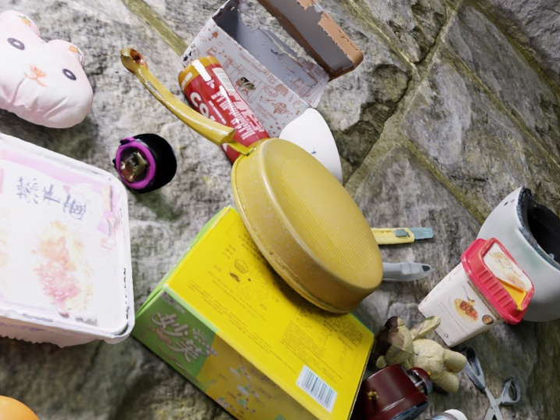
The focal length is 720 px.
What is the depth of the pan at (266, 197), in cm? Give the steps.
Edges: (134, 50), (332, 313)
Real size ≈ 34.1 cm
Size in the image = √((332 − 134)² + (313 − 50)²) = 329 px
Depth = focal length × real size / size in the image = 720 × 34.1 / 329 = 74.6 cm
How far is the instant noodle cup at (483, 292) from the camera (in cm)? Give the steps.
Edges: (437, 335), (520, 266)
Real size ≈ 14.8 cm
Size in the image = √((520 − 437)² + (335 − 266)²) = 108 px
Depth = focal length × real size / size in the image = 720 × 14.8 / 108 = 98.7 cm
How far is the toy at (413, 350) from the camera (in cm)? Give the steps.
Edges: (378, 332), (467, 363)
Real size ≈ 11.5 cm
Size in the image = √((467 − 378)² + (363 − 332)²) = 94 px
Depth = focal length × real size / size in the image = 720 × 11.5 / 94 = 88.1 cm
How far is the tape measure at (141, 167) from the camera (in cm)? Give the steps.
Edges: (113, 162), (177, 162)
Real size ≈ 6.4 cm
Size in the image = 177 − 113 = 64 px
Depth = focal length × real size / size in the image = 720 × 6.4 / 64 = 72.0 cm
